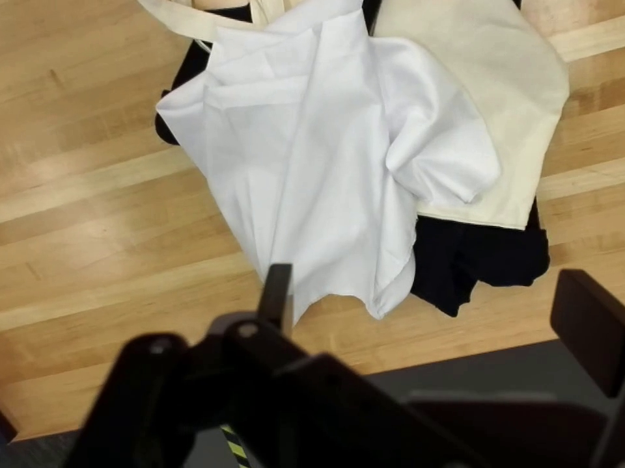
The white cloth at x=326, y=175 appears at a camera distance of 40.9 cm.
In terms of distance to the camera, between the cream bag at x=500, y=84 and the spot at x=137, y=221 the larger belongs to the spot at x=137, y=221.
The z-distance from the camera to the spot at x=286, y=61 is 36.8 cm.
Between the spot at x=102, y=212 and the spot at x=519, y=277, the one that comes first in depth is the spot at x=519, y=277.
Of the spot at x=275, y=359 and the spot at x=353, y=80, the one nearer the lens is the spot at x=275, y=359.
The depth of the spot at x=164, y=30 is 45.2 cm.
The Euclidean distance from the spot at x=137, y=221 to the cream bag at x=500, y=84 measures 39.2 cm.
